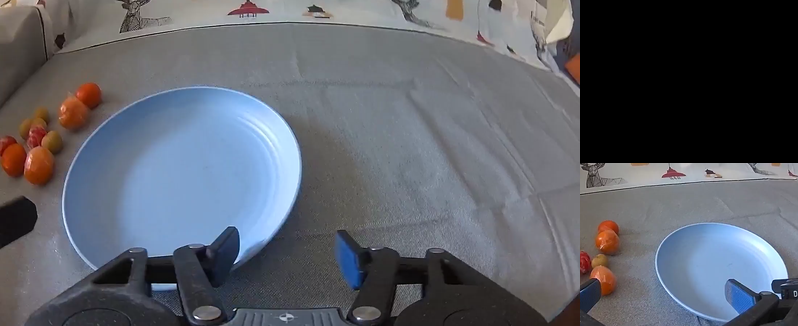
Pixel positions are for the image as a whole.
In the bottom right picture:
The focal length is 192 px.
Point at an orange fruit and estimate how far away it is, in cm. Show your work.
Pixel: (604, 278)
Edge pixels: (595, 266), (612, 292)
Size in the image = sqrt((612 - 595)^2 + (292 - 266)^2) = 31 px
Actual size ≈ 4.0 cm
Depth = focal length * actual size / size in the image = 192 * 4.0 / 31 = 24.8 cm
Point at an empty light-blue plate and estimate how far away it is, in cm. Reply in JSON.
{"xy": [695, 248], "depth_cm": 30.6}
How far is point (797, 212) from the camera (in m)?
0.445
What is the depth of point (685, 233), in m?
0.309
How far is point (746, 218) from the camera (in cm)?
40.7
